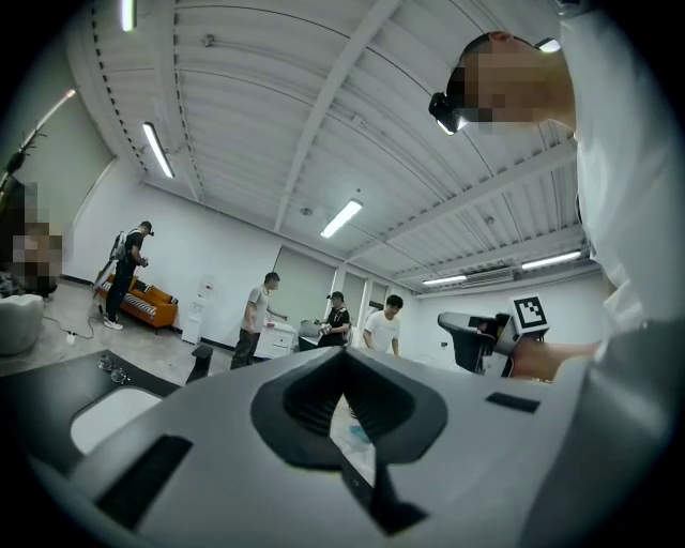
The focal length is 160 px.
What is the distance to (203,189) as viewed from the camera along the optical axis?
2.54 meters

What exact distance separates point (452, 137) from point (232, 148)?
8.769 feet

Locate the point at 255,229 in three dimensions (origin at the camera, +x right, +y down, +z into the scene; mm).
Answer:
(-2001, -975, 3412)

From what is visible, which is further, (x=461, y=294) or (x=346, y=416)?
(x=461, y=294)

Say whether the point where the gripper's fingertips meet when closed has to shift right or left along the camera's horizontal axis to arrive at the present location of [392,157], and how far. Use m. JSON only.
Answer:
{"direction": "right", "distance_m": 0.561}

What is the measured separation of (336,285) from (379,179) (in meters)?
2.84

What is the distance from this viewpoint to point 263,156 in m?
1.80

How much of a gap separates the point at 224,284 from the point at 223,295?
0.802ft

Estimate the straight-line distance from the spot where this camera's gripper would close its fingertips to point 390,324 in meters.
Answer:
1.95

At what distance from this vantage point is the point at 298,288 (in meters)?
3.75

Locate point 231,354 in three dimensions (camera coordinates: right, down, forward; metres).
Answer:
(-2.085, 1.580, 2.512)

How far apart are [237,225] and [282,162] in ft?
6.88

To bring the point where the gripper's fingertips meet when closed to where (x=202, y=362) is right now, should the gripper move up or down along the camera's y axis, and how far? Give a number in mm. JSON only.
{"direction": "down", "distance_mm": 182}

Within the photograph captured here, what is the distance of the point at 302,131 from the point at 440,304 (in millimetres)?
5270

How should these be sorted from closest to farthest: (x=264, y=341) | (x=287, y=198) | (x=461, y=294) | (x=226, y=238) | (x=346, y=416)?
(x=346, y=416)
(x=287, y=198)
(x=264, y=341)
(x=226, y=238)
(x=461, y=294)

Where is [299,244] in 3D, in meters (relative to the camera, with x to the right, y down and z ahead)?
(-1.060, -0.674, 3.899)

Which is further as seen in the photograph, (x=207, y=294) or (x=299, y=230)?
(x=299, y=230)

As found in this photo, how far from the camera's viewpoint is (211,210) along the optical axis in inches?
115.65

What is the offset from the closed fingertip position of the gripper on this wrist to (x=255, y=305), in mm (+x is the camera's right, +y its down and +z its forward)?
(-1126, 386, 1808)

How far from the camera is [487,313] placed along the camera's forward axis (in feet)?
10.55

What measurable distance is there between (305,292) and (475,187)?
12.307ft

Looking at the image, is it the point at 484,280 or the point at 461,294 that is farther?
the point at 461,294

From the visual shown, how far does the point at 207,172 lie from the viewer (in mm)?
2095

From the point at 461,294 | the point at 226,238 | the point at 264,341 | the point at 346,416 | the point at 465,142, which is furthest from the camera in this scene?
the point at 461,294

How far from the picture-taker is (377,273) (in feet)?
14.90

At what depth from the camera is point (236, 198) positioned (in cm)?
275.1

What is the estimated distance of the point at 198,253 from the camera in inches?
106.64
